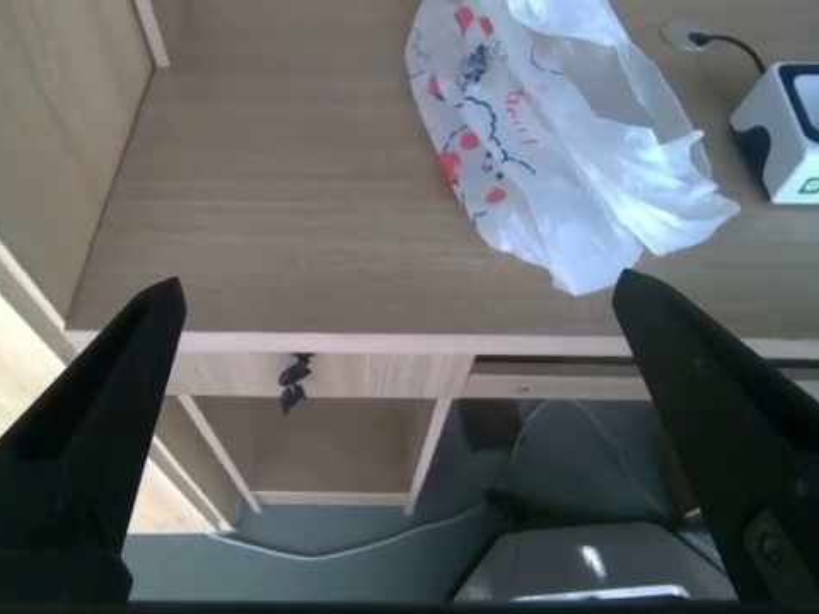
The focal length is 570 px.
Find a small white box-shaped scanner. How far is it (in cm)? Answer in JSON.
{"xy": [813, 113], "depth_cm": 45.2}
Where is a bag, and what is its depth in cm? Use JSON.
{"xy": [574, 159], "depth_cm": 37.0}
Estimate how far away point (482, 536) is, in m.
0.984
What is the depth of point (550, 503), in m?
1.010
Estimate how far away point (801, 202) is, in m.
0.469
